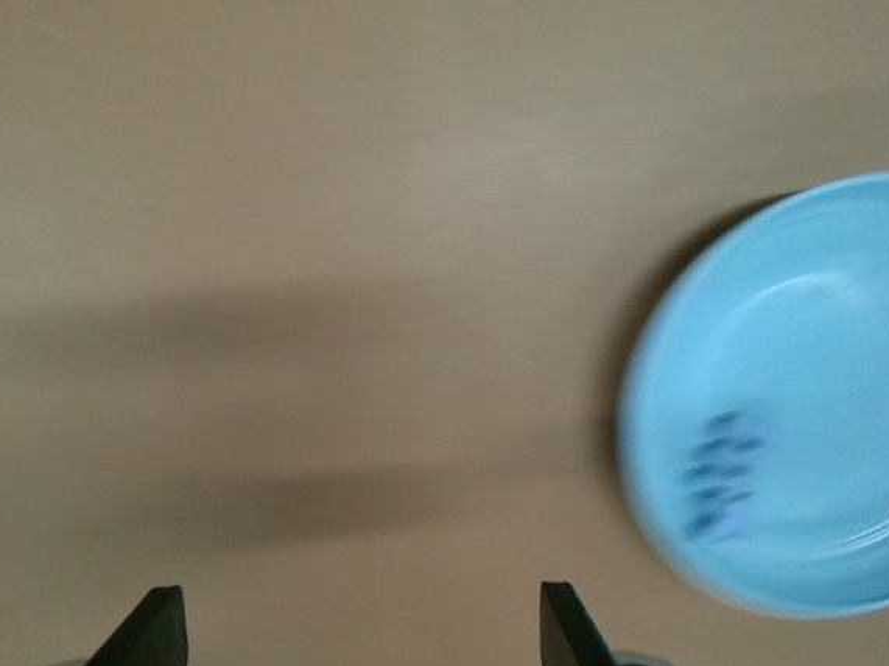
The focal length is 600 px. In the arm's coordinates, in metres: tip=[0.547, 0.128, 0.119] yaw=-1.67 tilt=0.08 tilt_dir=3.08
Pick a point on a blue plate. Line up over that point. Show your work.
Blue plate: pixel (760, 396)
Where the gripper would land: (375, 453)
Offset right in the picture ~ 0.177 m
Offset up in the picture ~ 0.026 m
Picture right, in the arm's axes = (cos(yaw), sin(yaw)) = (cos(-1.67), sin(-1.67)) = (-0.099, -0.995)
Picture up, in the arm's axes = (-sin(yaw), cos(yaw)) = (0.995, -0.099)
Move = offset right * picture right + offset up * picture up = 0.177 * (-0.099, -0.995) + 0.026 * (0.995, -0.099) = (0.008, -0.179) m
Target = tip + move = (0.547, 0.128) + (0.008, -0.179) = (0.555, -0.051) m
Length of the move = sqrt(0.008**2 + (-0.179)**2) = 0.179 m
Lined up before the move (within 0.02 m)? 0.179 >= 0.02, so no
